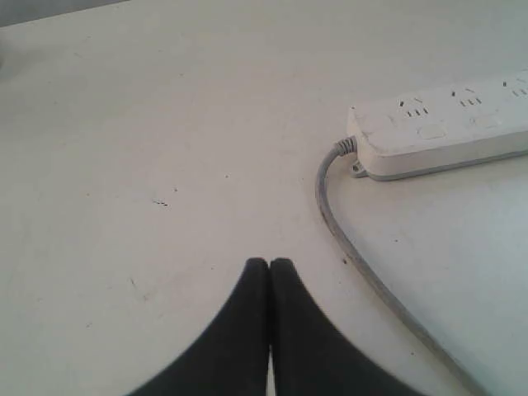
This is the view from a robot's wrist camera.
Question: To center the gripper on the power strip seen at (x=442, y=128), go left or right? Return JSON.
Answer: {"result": "right"}

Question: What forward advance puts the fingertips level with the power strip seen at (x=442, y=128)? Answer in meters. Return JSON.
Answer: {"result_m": 0.188}

